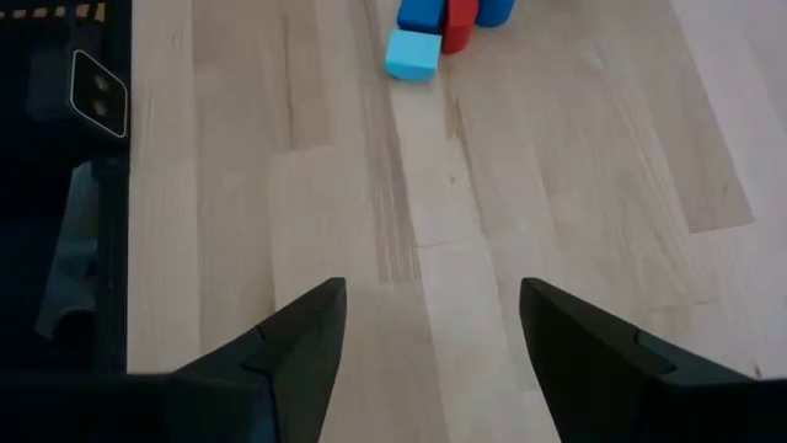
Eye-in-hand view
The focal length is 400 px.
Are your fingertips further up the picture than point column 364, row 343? yes
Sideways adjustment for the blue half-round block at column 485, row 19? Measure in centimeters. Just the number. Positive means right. +5.5
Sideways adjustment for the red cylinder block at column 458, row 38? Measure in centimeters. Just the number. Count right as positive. +3.5
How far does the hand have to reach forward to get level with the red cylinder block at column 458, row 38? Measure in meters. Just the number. 0.217
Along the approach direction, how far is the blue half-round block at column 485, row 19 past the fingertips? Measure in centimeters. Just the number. 22.8
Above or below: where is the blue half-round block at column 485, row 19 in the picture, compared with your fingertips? above
